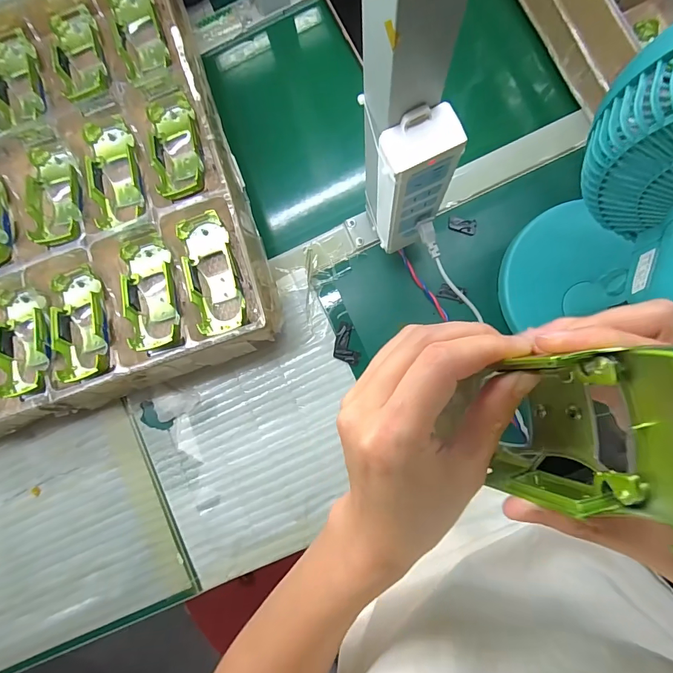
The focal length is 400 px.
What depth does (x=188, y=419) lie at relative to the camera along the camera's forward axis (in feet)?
1.644

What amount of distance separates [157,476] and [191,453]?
0.177 ft

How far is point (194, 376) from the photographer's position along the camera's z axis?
1.655 feet

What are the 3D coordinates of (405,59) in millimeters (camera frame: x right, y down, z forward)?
(129, -517, 740)

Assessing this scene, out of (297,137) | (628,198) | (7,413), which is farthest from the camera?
(297,137)

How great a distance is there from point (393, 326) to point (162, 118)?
372 mm

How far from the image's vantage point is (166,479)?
50.1 cm

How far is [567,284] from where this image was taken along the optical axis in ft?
1.475

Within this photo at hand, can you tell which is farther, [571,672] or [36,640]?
[36,640]

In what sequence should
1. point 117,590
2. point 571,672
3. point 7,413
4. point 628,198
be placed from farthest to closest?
point 117,590 → point 7,413 → point 628,198 → point 571,672

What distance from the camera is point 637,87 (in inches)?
10.41

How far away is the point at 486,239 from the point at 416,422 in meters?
0.411

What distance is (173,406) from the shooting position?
0.500 meters

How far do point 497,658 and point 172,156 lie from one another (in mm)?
536

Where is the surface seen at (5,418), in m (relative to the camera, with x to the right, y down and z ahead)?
(-0.356, 0.088, 0.427)

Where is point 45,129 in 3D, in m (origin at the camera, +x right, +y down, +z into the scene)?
(-0.337, -0.239, 0.459)

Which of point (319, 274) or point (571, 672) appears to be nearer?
point (571, 672)

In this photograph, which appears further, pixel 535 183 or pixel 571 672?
pixel 535 183

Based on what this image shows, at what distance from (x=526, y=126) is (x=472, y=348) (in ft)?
1.989

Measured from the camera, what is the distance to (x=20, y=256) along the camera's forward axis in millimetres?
450

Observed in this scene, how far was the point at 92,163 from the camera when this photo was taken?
450 mm

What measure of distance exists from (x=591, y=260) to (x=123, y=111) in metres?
0.541

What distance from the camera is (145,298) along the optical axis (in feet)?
1.486
